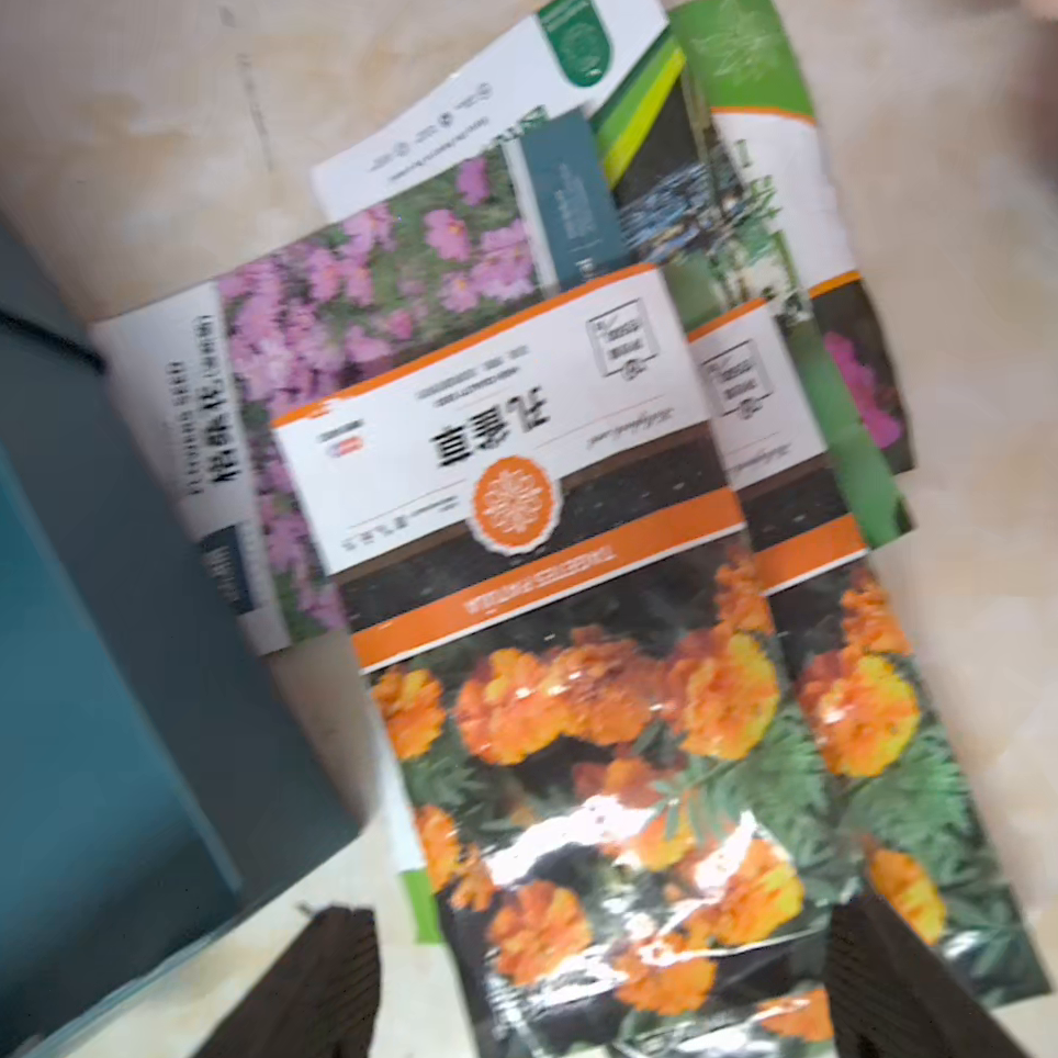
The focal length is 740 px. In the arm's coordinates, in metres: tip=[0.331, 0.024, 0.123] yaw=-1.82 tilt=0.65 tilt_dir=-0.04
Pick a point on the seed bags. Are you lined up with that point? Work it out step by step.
Seed bags: at (558, 598)
Where the gripper would land if it went straight down: (647, 829)
Error right in the image ≈ -0.023 m
Error up in the image ≈ 0.052 m
Image right, in the arm's axes = (cos(yaw), sin(yaw)) = (cos(-1.82), sin(-1.82)) = (-0.247, -0.969)
Image up, in the arm's axes = (-sin(yaw), cos(yaw)) = (0.969, -0.247)
Move = error right × image right + error up × image up = -0.023 × (-0.247, -0.969) + 0.052 × (0.969, -0.247) = (0.056, 0.009) m
Target = tip + move = (0.331, 0.024) + (0.056, 0.009) = (0.387, 0.033) m
Length of the move = √(0.056² + 0.009²) = 0.057 m
Lined up (within 0.02 m)? 0.057 ≥ 0.02, so no
